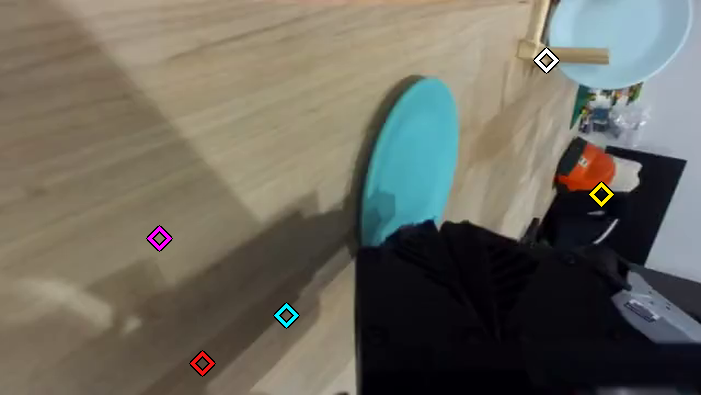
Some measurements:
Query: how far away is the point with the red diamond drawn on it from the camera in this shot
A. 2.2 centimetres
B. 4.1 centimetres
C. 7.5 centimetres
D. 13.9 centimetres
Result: D. 13.9 centimetres
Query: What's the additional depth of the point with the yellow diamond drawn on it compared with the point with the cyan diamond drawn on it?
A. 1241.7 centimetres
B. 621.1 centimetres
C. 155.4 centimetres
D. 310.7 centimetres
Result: C. 155.4 centimetres
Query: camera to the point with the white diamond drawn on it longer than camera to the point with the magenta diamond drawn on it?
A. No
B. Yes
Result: B. Yes
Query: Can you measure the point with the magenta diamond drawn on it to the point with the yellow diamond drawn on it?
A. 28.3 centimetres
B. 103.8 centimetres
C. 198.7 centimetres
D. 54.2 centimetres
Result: C. 198.7 centimetres
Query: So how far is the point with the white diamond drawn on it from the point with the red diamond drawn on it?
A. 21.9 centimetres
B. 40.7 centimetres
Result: B. 40.7 centimetres
